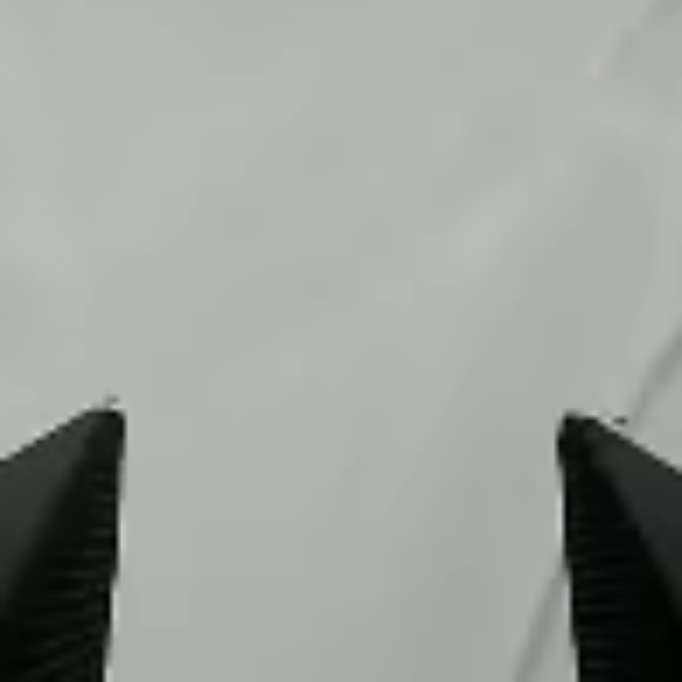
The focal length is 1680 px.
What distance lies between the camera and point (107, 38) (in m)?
0.32

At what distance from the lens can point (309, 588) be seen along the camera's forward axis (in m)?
0.33

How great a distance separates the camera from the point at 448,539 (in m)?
0.34

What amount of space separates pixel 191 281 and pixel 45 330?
30mm

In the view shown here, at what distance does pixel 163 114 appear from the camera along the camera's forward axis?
0.32 meters

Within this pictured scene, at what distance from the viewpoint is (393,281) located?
0.34 m

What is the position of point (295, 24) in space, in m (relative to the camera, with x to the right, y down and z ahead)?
(-0.009, -0.064, 0.334)

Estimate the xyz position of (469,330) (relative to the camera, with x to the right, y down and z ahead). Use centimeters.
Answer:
(2.7, -0.2, 34.7)

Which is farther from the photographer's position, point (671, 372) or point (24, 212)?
point (671, 372)

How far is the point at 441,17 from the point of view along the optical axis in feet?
1.15

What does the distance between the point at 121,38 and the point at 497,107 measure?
0.277 feet

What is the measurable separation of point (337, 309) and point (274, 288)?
0.047ft

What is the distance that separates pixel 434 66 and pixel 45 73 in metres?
0.08

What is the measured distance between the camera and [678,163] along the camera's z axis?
1.230ft

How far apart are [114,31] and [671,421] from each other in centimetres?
14.9

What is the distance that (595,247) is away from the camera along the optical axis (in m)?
0.36

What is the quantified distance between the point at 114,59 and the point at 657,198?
0.422 feet

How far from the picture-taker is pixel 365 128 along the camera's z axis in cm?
33.9

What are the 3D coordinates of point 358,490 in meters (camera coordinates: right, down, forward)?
(0.003, 0.029, 0.334)
